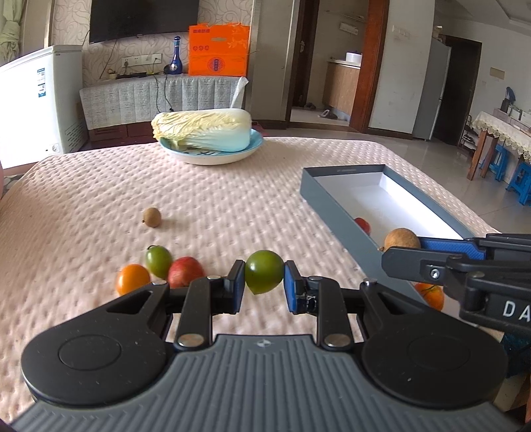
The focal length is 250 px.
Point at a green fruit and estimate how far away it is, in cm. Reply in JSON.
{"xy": [264, 266], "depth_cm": 14.5}
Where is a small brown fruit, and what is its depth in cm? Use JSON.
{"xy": [152, 218], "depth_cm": 27.0}
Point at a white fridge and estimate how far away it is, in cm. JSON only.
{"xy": [439, 53], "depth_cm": 214.2}
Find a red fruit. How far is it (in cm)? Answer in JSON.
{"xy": [185, 269], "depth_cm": 19.8}
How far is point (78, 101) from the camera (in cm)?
136.9
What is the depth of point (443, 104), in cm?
296.9
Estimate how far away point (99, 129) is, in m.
1.46
